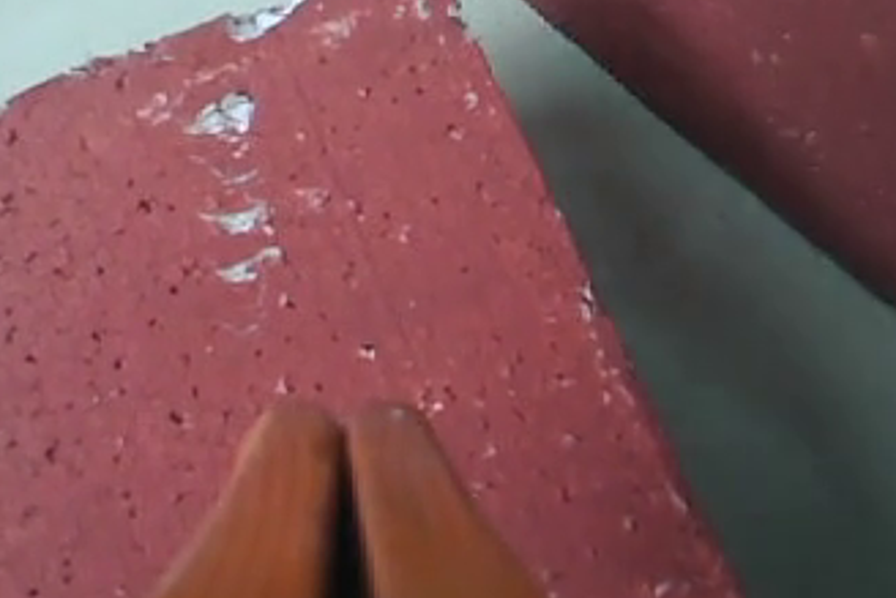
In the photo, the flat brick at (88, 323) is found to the left of the gripper.
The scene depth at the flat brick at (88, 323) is 0.211 m.
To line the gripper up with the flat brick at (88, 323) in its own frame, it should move 0.039 m left and 0.027 m down.
